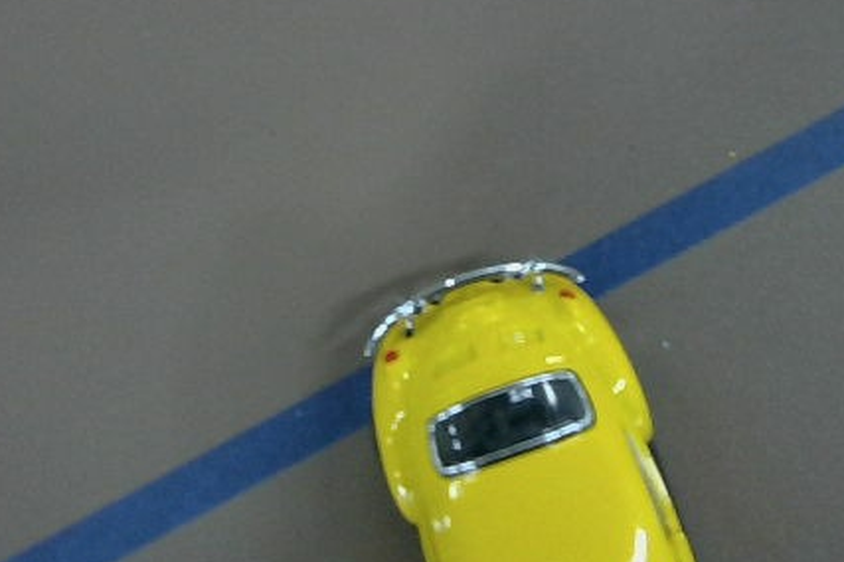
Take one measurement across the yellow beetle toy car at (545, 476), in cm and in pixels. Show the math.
Physical size ≈ 3.9 cm
Edge pixels: (410, 520), (649, 444)
Size in the image = sqrt((649 - 410)^2 + (520 - 444)^2) = 251 px
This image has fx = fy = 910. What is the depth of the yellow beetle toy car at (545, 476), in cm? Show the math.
Distance from the camera = focal length * physical size / size in the image = 910 * 3.9 / 251 = 14.1 cm
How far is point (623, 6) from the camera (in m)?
0.179
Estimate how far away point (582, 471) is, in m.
0.134
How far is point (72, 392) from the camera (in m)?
0.174
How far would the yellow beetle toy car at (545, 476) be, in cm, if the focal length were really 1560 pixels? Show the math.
Distance from the camera = focal length * physical size / size in the image = 1560 * 3.9 / 251 = 24.2 cm
